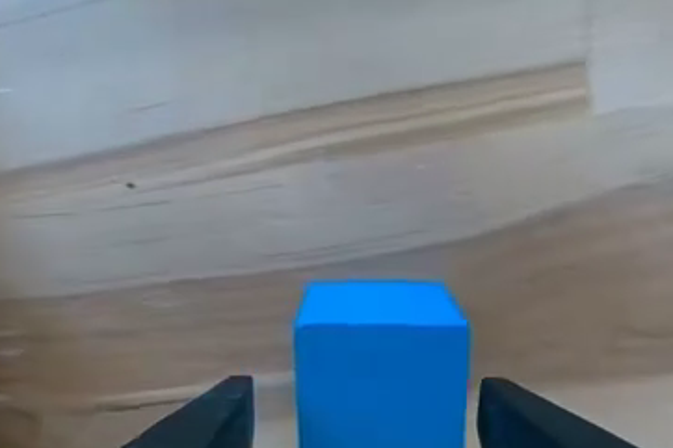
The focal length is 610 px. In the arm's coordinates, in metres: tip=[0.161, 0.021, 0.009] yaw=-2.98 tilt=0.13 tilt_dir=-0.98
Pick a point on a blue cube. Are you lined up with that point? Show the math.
Blue cube: pixel (378, 376)
Where the gripper would land: (377, 408)
Gap right in the image ≈ 0.000 m
Gap up in the image ≈ 0.007 m
Image right, in the arm's axes = (cos(yaw), sin(yaw)) = (cos(-2.98), sin(-2.98)) = (-0.987, -0.161)
Image up, in the arm's axes = (-sin(yaw), cos(yaw)) = (0.161, -0.987)
Move = gap right * image right + gap up * image up = 0.000 * (-0.987, -0.161) + 0.007 * (0.161, -0.987) = (0.001, -0.007) m
New position = tip + move = (0.161, 0.021) + (0.001, -0.007) = (0.162, 0.014) m
Distance to move = sqrt(0.001^2 + (-0.007)^2) = 0.007 m
Lined up (within 0.02 m)? 0.007 < 0.02, so yes
